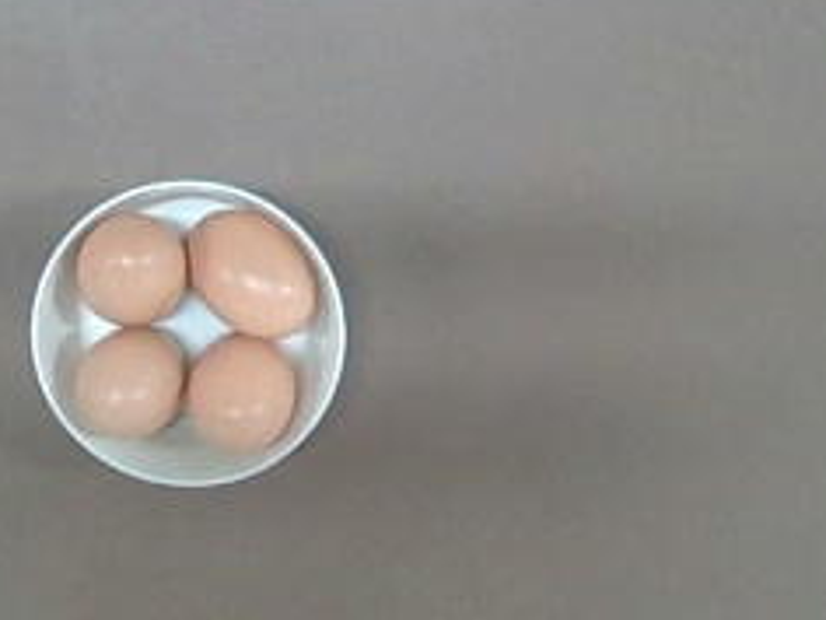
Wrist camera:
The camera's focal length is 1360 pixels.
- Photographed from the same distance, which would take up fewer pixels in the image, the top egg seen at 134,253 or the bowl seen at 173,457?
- The top egg.
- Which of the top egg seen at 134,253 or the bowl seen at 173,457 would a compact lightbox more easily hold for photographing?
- The top egg.
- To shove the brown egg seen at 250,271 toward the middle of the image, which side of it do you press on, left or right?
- Left.
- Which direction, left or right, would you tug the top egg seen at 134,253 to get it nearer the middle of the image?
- Right.
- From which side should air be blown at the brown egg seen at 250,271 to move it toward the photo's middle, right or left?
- Left.
